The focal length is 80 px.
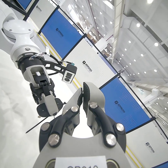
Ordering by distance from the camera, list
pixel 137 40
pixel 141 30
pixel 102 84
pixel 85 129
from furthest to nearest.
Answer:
1. pixel 137 40
2. pixel 141 30
3. pixel 102 84
4. pixel 85 129

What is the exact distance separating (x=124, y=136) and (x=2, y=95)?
0.369m

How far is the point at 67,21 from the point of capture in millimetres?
1785

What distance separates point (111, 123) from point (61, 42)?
2164 millimetres

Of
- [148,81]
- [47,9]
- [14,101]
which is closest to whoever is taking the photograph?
[14,101]

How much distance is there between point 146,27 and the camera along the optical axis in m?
3.372

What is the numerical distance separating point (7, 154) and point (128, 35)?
6.177 m

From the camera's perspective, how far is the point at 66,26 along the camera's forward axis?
5.925 feet

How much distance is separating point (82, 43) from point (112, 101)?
1371 mm

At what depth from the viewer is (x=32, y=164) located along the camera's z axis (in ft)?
0.685

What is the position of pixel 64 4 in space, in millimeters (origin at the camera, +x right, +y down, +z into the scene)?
(-1304, -5164, 4756)

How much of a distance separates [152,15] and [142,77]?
4.672 meters

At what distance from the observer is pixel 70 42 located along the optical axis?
6.015ft

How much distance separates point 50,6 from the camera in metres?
1.754

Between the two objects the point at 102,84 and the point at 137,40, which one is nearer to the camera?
the point at 102,84

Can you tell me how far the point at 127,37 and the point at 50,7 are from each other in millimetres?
4801

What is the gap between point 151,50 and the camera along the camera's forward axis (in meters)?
3.880

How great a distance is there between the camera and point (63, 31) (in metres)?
1.839

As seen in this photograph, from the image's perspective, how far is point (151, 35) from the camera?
132.43 inches

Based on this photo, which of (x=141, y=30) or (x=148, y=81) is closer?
(x=141, y=30)

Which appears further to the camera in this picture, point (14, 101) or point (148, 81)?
point (148, 81)

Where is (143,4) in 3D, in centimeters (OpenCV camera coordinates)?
(244.8, -329.1, 277.7)

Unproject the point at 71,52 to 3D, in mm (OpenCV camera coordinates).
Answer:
(-305, -714, 1763)
